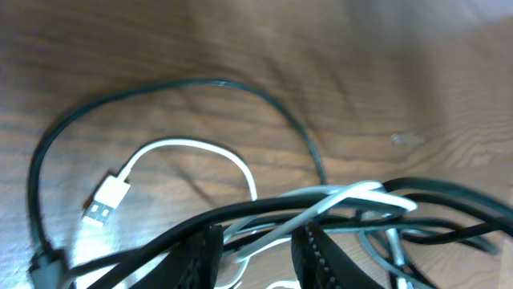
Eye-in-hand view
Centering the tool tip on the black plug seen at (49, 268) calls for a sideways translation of 0.112 m left.
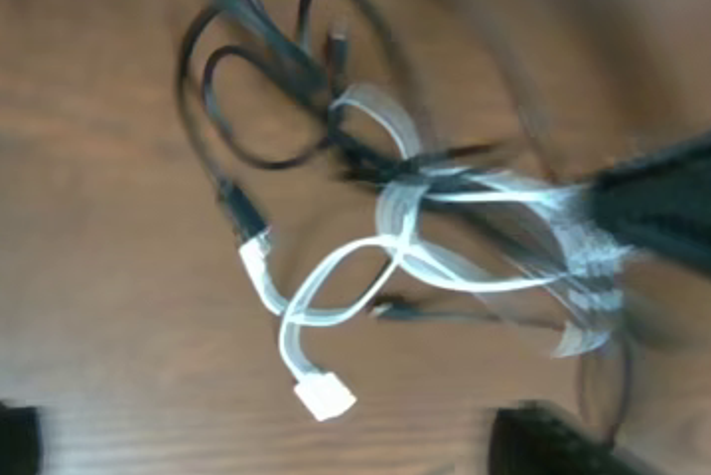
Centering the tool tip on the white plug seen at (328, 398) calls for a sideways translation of 0.035 m right.
